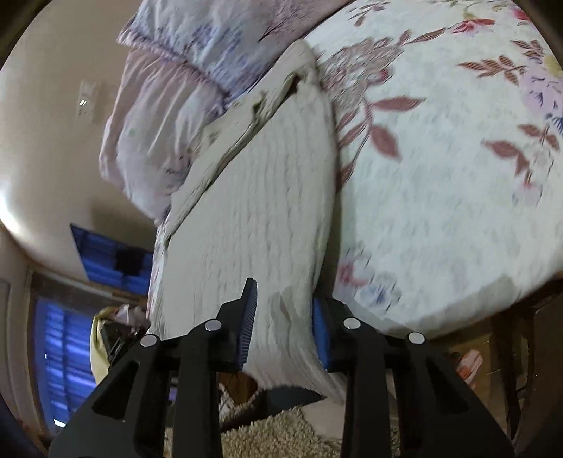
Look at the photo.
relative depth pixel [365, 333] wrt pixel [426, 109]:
-2.7 cm
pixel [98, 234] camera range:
83.4 cm
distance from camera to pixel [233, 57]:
33.3 cm
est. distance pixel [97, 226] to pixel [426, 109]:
127.8 cm
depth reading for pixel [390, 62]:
12.0 cm
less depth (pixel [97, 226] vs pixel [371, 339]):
Pixel [371, 339]
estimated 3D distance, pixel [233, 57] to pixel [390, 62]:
35.4 cm
